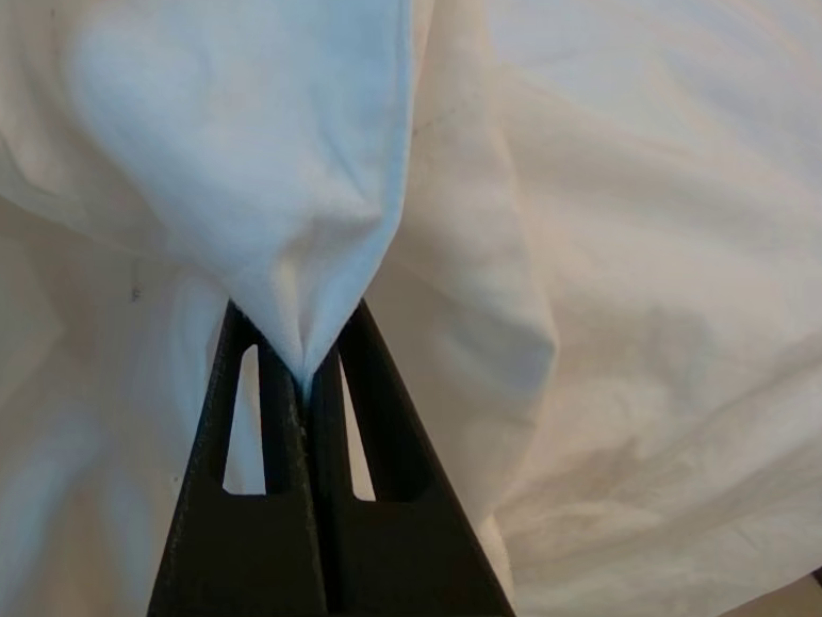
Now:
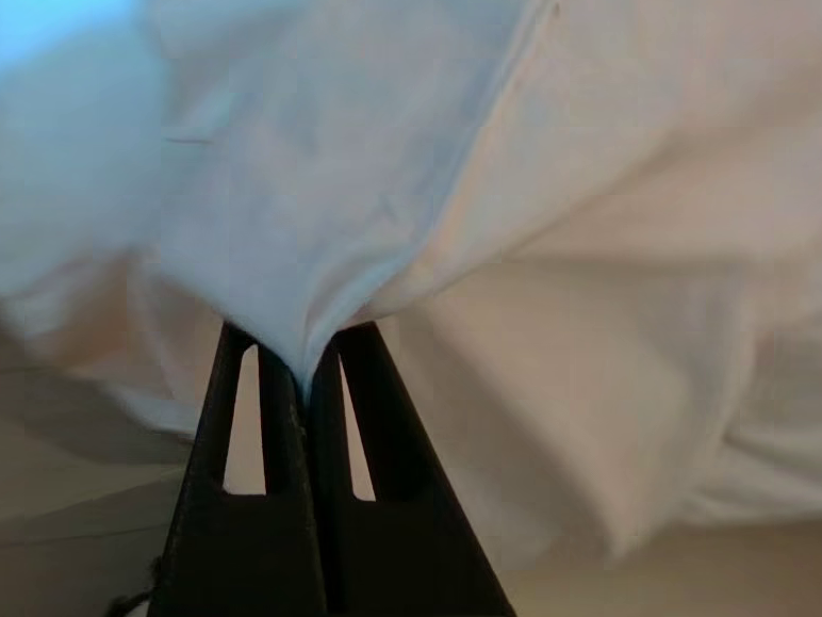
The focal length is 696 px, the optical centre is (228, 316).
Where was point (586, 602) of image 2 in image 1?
out of view
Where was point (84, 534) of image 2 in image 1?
out of view
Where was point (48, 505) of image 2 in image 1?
out of view
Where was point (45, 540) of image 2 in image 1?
out of view
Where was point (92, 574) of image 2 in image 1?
out of view
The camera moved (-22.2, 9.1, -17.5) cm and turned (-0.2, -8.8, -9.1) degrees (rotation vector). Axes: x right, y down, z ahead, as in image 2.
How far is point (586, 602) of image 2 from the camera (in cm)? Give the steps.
Match in image 1: out of view, so can't triangulate
Depth by eye ≈ 91.5 cm
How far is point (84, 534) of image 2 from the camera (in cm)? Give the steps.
Match in image 1: out of view, so can't triangulate
Depth by eye ≈ 84.2 cm
